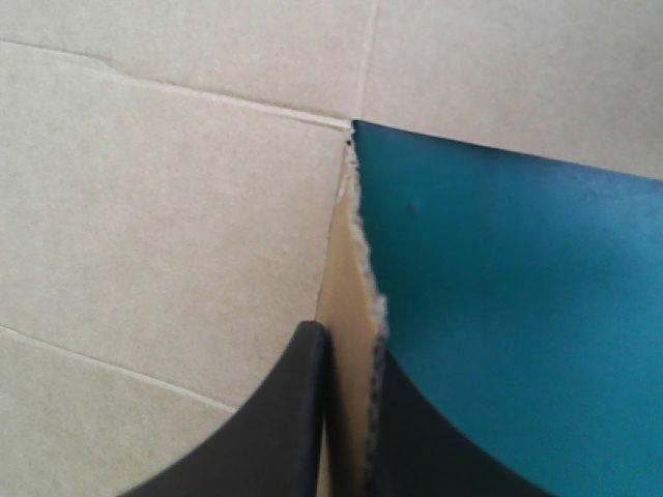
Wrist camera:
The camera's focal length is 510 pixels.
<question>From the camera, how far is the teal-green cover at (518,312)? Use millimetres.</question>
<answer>145 mm</answer>
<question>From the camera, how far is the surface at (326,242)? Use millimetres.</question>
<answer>155 mm</answer>
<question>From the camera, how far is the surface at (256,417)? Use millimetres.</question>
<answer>79 mm</answer>
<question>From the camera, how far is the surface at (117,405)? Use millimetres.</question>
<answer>196 mm</answer>
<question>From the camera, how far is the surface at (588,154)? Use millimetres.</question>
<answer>128 mm</answer>
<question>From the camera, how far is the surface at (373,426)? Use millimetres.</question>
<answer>77 mm</answer>
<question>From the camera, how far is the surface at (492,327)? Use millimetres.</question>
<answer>148 mm</answer>
